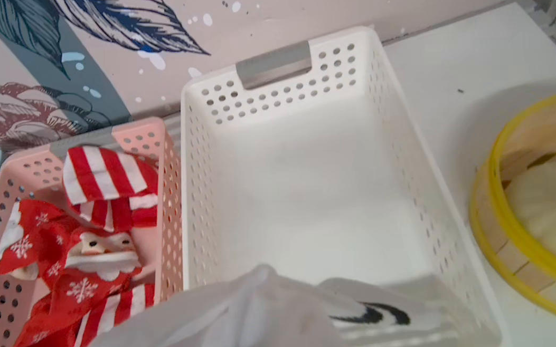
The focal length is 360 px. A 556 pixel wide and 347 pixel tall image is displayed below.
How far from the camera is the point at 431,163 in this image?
0.286m

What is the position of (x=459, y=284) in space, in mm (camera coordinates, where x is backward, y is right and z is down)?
(-276, 130, 76)

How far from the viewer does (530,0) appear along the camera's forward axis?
1.606 feet

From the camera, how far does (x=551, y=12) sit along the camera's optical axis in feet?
1.574

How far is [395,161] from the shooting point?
0.372 meters

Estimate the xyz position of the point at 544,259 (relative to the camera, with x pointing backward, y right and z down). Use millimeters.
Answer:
(-262, 178, 55)

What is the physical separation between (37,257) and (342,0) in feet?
1.486

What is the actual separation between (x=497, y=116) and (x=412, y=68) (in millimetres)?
104

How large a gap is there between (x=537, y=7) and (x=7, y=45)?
0.663 m

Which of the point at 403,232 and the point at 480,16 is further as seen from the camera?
the point at 480,16

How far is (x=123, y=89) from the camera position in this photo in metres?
0.480

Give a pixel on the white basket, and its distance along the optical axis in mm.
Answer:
(433,212), 298 mm

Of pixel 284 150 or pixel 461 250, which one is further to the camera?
pixel 284 150

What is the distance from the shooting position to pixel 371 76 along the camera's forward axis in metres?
0.391

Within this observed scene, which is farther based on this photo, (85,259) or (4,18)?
(4,18)

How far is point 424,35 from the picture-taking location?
1.524 ft

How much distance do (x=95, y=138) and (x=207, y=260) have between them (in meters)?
0.184

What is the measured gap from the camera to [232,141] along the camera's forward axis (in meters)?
0.435
